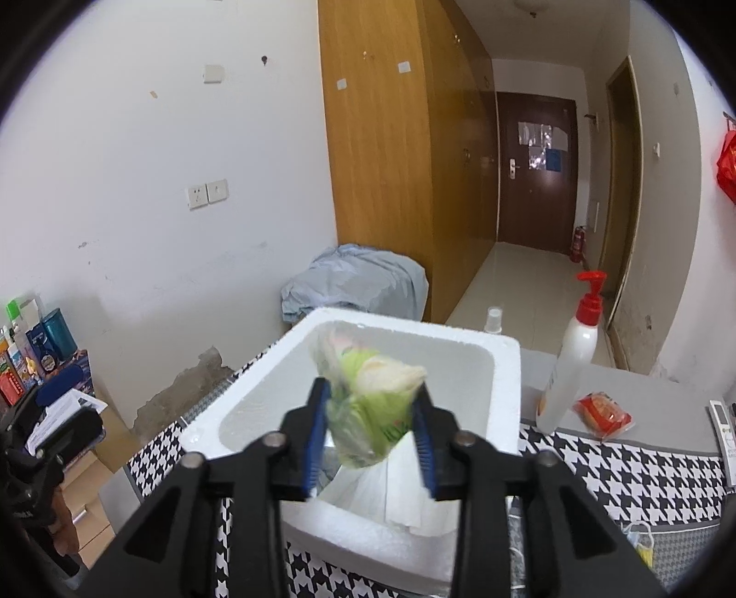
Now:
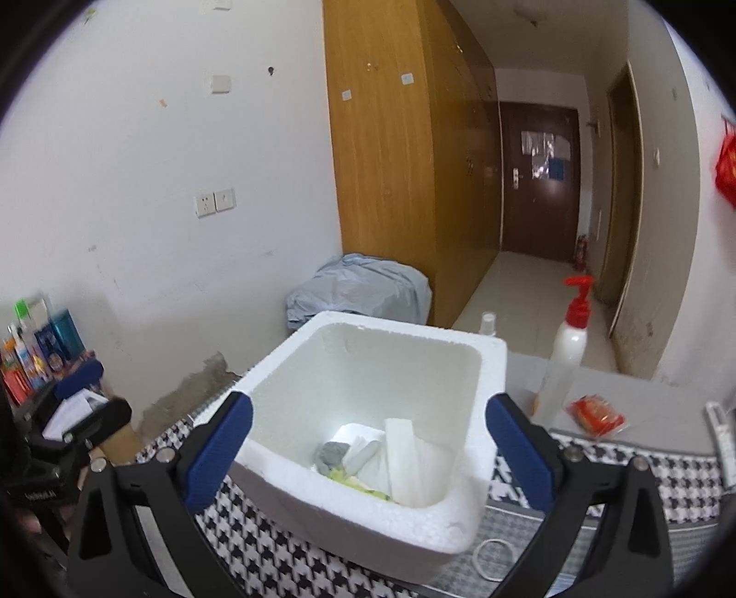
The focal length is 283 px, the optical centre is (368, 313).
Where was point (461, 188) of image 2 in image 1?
[458, 178]
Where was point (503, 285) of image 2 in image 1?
[499, 276]
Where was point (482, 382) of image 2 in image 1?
[497, 385]
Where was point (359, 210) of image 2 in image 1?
[355, 201]
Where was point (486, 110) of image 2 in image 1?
[483, 100]
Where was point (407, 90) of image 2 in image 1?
[404, 79]
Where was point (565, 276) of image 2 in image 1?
[562, 267]
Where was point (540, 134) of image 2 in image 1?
[537, 125]
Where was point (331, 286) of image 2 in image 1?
[326, 277]
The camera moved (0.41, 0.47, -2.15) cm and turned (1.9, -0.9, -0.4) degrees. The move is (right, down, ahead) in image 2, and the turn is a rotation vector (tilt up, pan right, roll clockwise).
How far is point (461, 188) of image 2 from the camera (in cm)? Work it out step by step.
Same point in image 1: (458, 178)
Lens distortion: too large to triangulate
Depth ≈ 157.2 cm
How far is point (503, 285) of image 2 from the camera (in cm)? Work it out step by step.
Same point in image 1: (499, 276)
Lens distortion: too large to triangulate
Depth ≈ 250.4 cm
